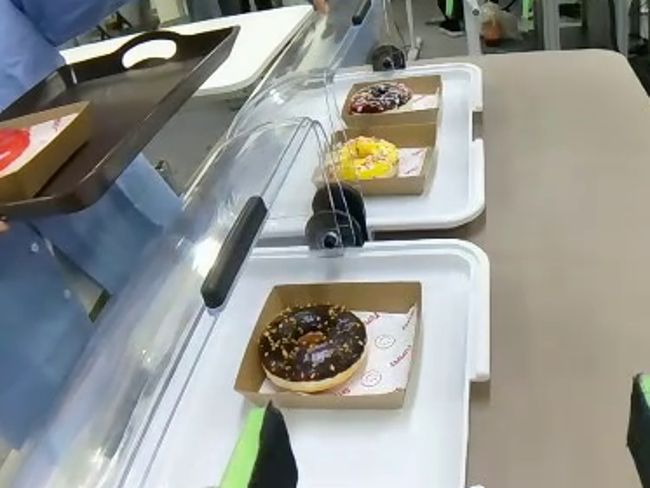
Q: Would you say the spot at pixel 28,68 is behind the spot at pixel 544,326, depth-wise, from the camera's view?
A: Yes.
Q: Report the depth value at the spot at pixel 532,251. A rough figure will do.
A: About 61 cm.
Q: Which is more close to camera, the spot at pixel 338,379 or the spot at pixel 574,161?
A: The spot at pixel 338,379.
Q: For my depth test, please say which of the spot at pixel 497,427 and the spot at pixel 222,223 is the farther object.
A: The spot at pixel 497,427.
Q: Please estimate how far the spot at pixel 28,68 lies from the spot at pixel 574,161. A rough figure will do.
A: About 66 cm.
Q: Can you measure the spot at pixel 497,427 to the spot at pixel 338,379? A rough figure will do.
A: About 13 cm.
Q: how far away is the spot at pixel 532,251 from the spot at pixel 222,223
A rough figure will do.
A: About 35 cm.
